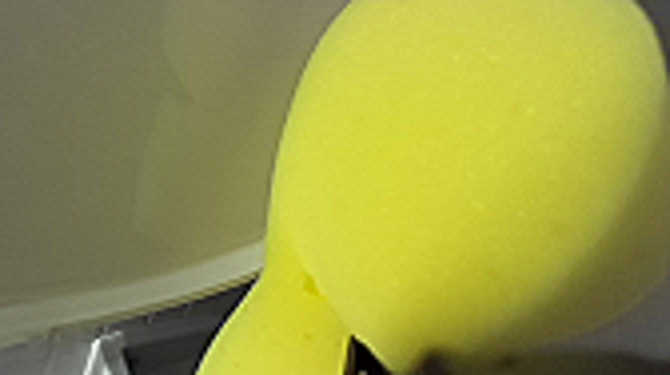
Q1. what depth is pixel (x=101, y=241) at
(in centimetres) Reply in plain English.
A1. Looking through the camera, pixel (x=101, y=241) is about 17.9 centimetres away.

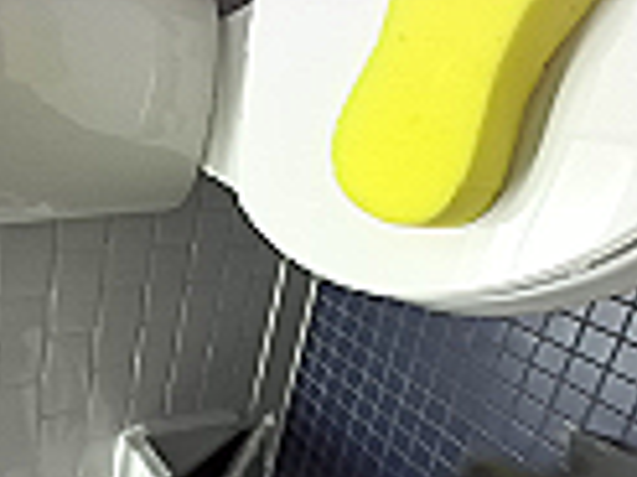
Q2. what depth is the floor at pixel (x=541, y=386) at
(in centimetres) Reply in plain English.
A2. Looking through the camera, the floor at pixel (x=541, y=386) is about 71.6 centimetres away.

